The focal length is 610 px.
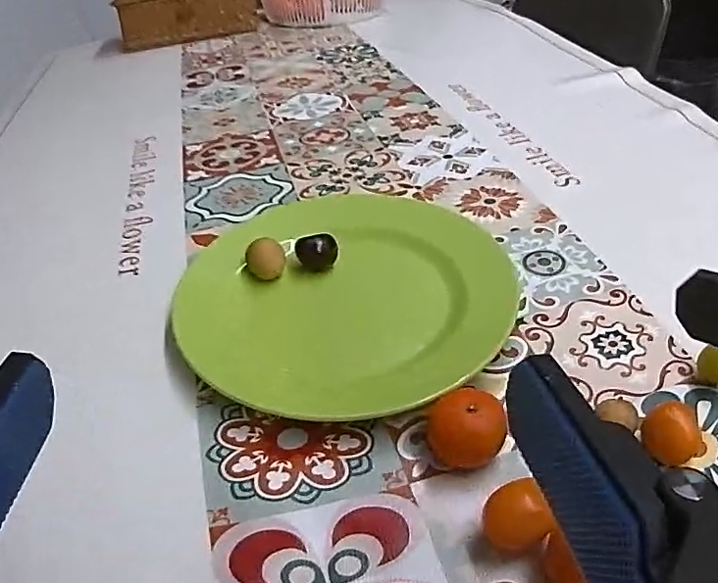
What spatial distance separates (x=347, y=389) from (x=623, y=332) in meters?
0.18

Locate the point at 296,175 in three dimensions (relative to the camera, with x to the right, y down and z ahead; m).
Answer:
(-0.057, -0.106, 0.545)

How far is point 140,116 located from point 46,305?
376 millimetres

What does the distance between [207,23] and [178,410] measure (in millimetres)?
852

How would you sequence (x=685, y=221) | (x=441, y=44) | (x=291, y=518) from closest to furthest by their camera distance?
1. (x=291, y=518)
2. (x=685, y=221)
3. (x=441, y=44)

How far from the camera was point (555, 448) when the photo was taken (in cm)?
10.1

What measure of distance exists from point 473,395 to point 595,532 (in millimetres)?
209

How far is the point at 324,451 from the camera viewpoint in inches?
12.15

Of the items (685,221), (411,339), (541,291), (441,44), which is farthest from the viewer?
(441,44)

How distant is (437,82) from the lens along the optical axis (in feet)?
2.35

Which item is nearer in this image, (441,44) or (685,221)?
(685,221)

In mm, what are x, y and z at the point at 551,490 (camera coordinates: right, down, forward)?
(35, 37, 102)

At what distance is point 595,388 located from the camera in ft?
1.07

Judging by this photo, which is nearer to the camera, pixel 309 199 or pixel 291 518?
pixel 291 518

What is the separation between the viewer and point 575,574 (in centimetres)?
21.8

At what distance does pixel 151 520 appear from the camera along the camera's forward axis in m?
0.28

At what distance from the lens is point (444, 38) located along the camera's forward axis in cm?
87.5

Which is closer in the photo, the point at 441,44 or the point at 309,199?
the point at 309,199

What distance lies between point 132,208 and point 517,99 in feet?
1.46

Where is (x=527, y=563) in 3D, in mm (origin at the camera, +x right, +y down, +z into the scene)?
(79, 126, 250)

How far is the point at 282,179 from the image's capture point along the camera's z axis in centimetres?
54.3

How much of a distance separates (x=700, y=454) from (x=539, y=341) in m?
0.12

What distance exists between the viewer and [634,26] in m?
0.72
